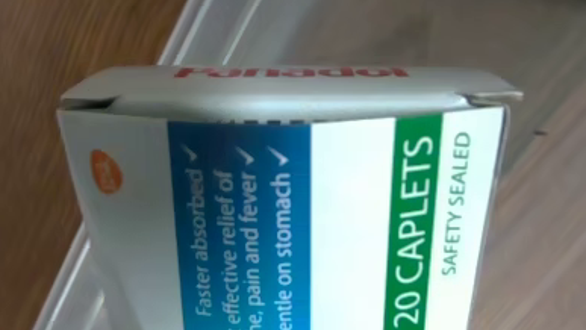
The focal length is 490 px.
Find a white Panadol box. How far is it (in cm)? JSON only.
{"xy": [286, 183], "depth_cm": 5.4}
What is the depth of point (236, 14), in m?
0.219
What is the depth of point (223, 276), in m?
0.058
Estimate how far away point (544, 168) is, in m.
0.210
